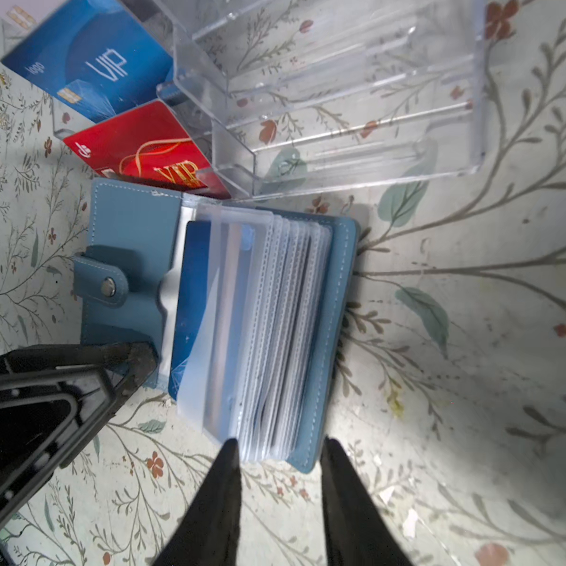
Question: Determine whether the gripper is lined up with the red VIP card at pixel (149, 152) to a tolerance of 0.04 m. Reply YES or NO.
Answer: NO

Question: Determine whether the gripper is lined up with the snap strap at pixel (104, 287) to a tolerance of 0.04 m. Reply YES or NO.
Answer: NO

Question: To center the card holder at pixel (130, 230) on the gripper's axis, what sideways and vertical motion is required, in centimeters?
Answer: 8.0 cm to the left, then 3.0 cm up

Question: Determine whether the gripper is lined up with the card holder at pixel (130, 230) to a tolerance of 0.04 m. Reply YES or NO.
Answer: NO

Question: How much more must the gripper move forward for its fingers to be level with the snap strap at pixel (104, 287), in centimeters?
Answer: 9.2 cm

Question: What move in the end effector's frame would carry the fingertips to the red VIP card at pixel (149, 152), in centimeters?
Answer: 6.4 cm to the left, then 6.7 cm up, then 10.8 cm forward

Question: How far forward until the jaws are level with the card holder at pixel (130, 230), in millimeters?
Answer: 104 mm

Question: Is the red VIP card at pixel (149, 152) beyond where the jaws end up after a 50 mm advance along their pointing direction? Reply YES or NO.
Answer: YES

